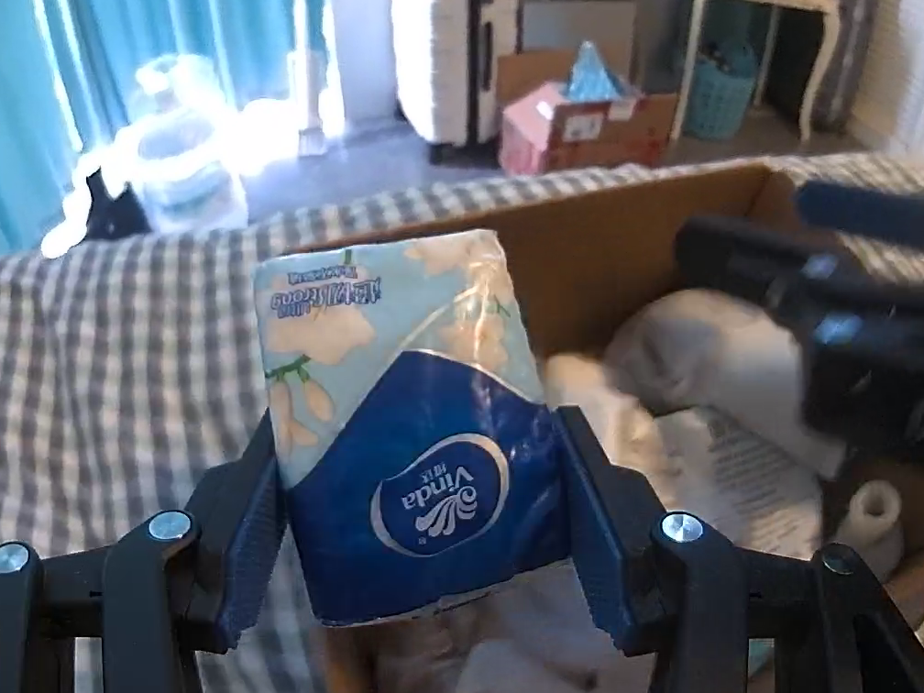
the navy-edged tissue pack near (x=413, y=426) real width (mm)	49
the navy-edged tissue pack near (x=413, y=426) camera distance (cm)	9.5
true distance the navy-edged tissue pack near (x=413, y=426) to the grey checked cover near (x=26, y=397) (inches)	10.9
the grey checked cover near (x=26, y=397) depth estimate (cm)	25.6
